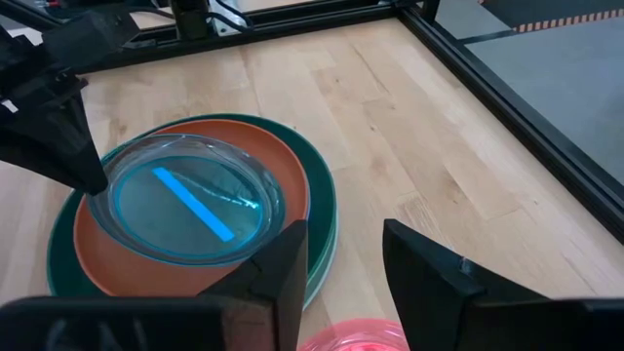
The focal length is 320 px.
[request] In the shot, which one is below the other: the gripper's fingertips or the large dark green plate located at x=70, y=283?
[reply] The large dark green plate located at x=70, y=283
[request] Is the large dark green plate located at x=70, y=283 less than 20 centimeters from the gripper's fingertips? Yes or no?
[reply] No
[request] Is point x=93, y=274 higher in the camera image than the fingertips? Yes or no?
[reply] No
